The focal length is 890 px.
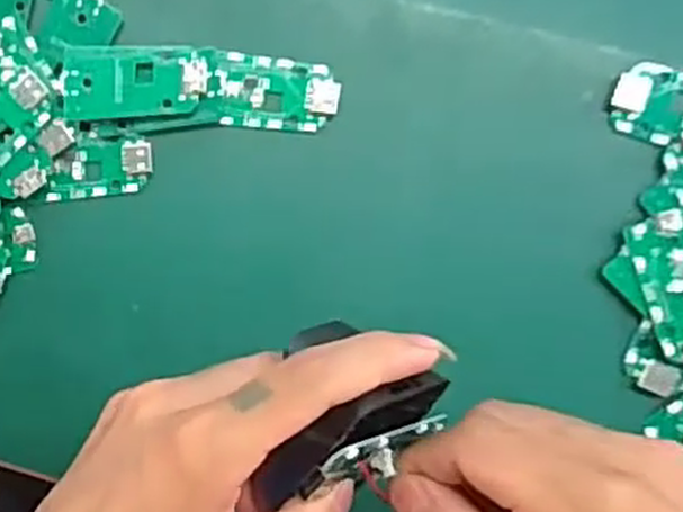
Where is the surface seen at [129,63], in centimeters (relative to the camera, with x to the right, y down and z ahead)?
(-9.4, -8.6, 39.4)

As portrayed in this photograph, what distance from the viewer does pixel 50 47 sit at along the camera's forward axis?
392 millimetres

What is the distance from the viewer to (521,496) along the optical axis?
267 millimetres

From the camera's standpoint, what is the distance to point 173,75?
1.304 ft

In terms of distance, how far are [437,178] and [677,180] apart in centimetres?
9.3

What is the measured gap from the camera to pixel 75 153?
396 mm

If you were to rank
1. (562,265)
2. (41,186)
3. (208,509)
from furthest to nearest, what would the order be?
(562,265) > (41,186) > (208,509)

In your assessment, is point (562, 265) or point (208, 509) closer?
point (208, 509)

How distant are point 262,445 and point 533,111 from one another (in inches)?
9.01

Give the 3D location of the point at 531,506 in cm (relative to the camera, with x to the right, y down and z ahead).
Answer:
(5.0, 7.0, 26.6)

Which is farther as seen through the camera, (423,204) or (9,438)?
(423,204)

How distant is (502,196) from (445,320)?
60 mm

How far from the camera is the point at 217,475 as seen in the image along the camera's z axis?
9.95 inches

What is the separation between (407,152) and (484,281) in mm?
68

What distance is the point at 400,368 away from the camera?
27.7 cm

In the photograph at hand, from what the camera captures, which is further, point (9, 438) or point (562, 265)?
point (562, 265)

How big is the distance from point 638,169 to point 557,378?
9.3cm

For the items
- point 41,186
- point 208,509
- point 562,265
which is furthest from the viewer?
point 562,265

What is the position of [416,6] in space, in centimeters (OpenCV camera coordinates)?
(2.7, -10.6, 42.2)

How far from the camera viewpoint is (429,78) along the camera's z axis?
16.85 inches

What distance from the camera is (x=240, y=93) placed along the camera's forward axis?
40.7 cm

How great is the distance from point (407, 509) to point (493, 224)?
17.5 centimetres

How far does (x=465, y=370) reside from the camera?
1.443ft
